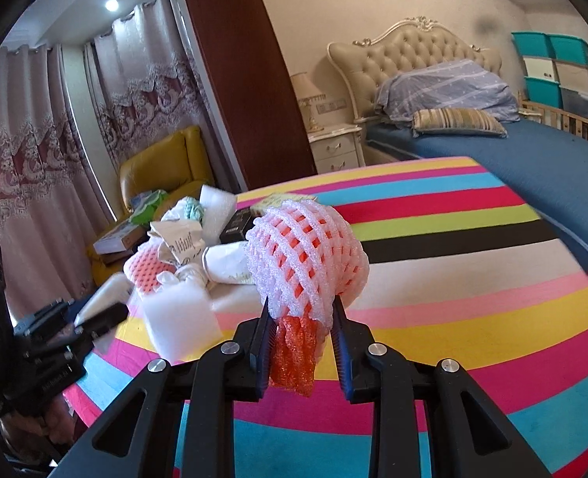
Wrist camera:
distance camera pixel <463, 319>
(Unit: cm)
14.8 cm
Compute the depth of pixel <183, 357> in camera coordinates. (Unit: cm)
17.0 cm
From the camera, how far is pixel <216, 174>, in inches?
70.2 in
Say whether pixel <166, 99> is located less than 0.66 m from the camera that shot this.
nope
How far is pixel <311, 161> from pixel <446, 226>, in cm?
65.3 cm
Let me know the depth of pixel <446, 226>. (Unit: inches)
9.8 in
